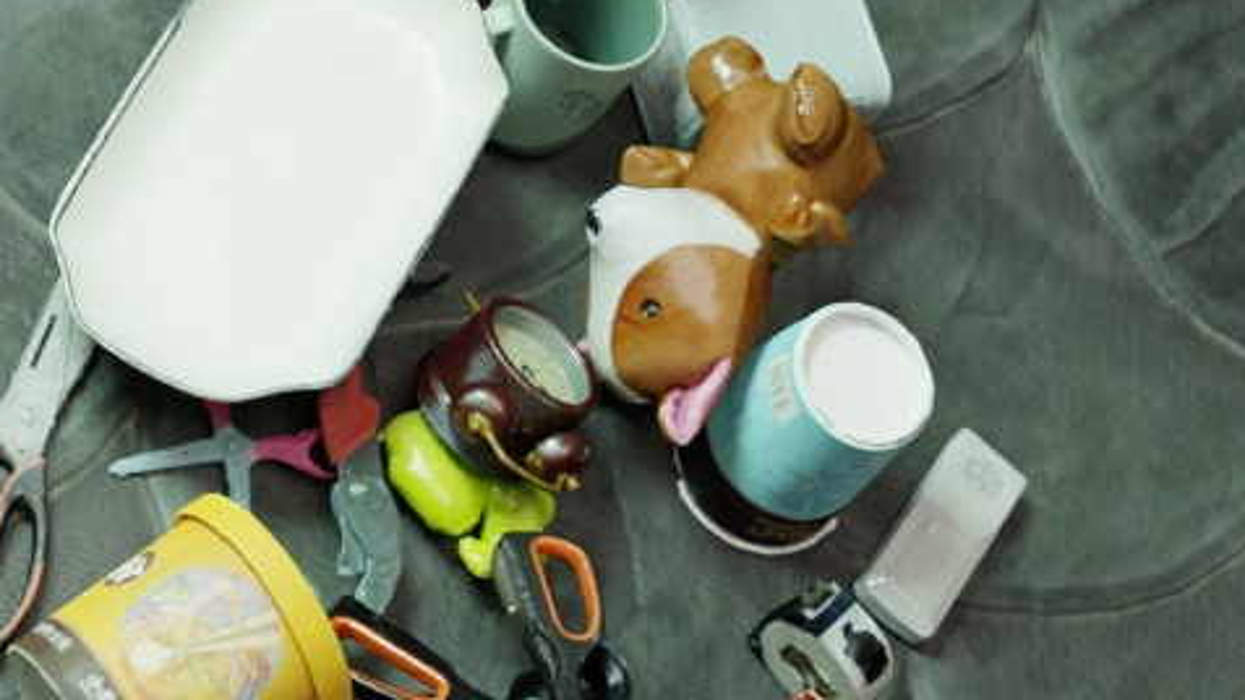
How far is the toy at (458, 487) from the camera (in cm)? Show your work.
Opposite edges: (406, 411), (527, 535)
Real size across the view ≈ 8.6 cm
Apparent size = √((527 - 406)² + (535 - 411)²) = 173 px
Focal length ≈ 2390 px
Distance from the camera = focal length · real size / apparent size = 2390 · 8.6 / 173 = 118.8 cm
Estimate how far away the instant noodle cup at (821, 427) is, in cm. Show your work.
Opposite edges: (905, 324), (708, 531)
Real size across the view ≈ 14.6 cm
Apparent size = √((905 - 708)² + (531 - 324)²) = 286 px
Distance from the camera = focal length · real size / apparent size = 2390 · 14.6 / 286 = 122.0 cm
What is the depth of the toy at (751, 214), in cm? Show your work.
Opposite edges: (831, 74), (594, 374)
Real size across the view ≈ 19.2 cm
Apparent size = √((831 - 594)² + (374 - 74)²) = 382 px
Distance from the camera = focal length · real size / apparent size = 2390 · 19.2 / 382 = 120.1 cm
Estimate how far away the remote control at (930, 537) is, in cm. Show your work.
Opposite edges: (997, 452), (884, 627)
Real size across the view ≈ 11.2 cm
Apparent size = √((997 - 884)² + (627 - 452)²) = 208 px
Distance from the camera = focal length · real size / apparent size = 2390 · 11.2 / 208 = 128.7 cm
